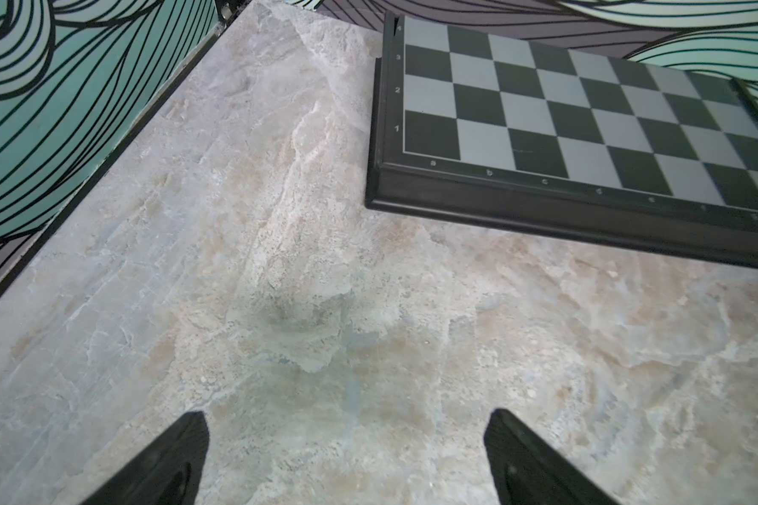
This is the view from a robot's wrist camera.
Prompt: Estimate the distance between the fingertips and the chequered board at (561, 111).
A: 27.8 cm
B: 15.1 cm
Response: A

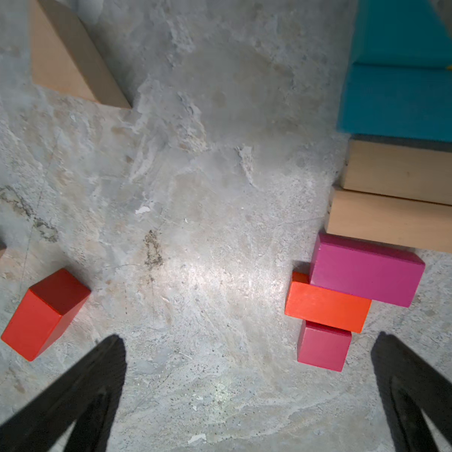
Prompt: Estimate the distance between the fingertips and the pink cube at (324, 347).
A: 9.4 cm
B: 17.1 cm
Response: A

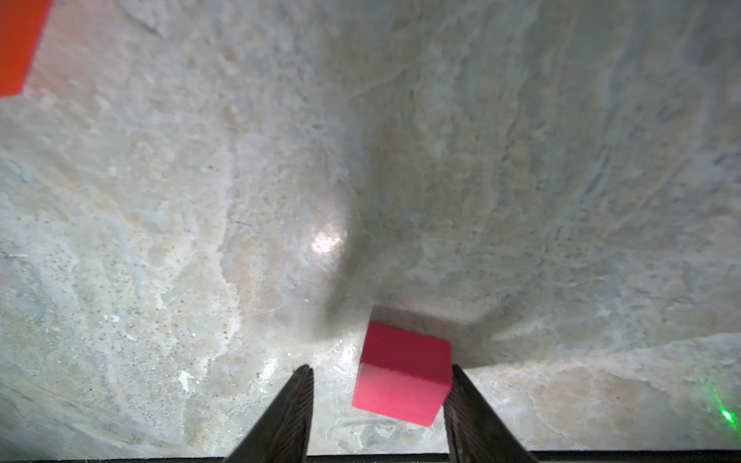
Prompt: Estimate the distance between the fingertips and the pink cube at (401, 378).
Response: 1.3 cm

